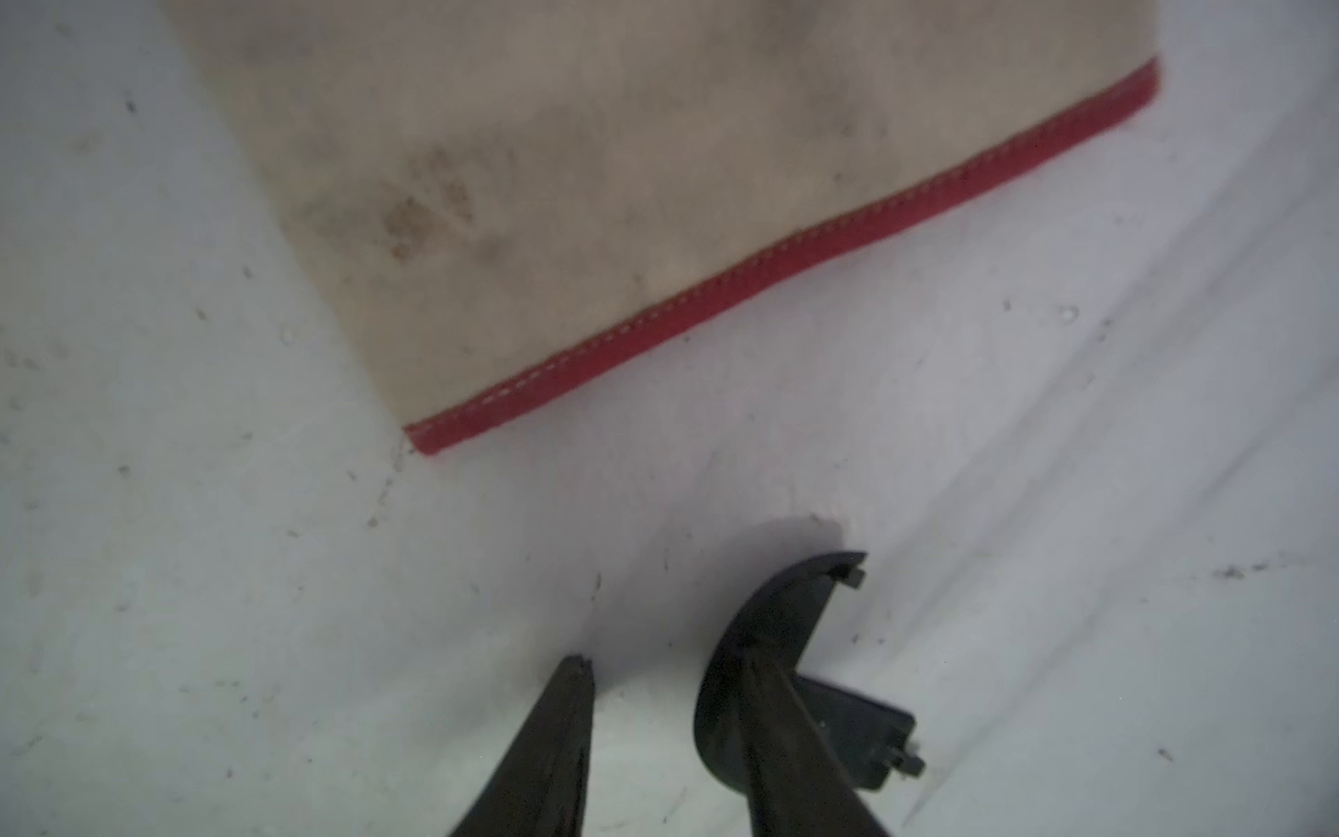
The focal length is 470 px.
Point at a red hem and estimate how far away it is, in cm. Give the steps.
Position in the image: (867, 224)
Endpoints: (414, 445), (1158, 82)
Apparent span = sqrt((1158 - 414)^2 + (445 - 82)^2) = 828 px
Physical span ≈ 12.8 cm
Depth = focal length * physical span / apparent span = 470 * 12.8 / 828 = 7.3 cm
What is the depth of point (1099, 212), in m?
0.085
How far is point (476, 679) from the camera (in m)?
0.097
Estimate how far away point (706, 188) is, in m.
0.072
